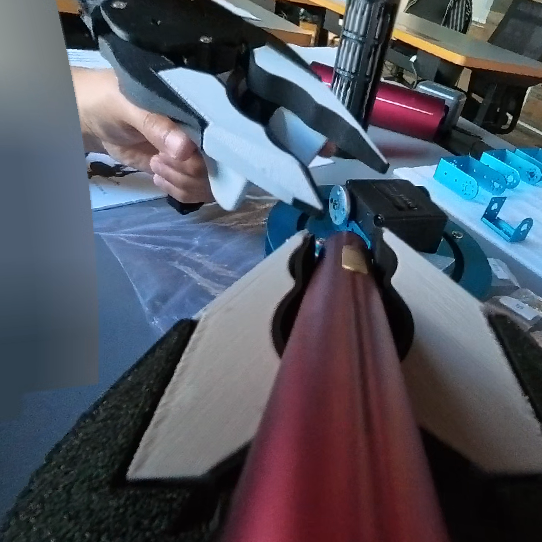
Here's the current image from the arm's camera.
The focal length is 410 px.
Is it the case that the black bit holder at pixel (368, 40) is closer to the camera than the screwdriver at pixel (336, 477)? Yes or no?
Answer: No.
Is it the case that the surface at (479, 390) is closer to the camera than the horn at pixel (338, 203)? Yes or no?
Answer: Yes.
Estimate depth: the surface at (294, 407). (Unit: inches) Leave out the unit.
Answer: 2.4
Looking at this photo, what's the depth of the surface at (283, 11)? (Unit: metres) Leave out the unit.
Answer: 2.680
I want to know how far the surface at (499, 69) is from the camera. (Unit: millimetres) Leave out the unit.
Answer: 1457
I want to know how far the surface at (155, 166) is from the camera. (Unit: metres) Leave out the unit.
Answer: 0.290
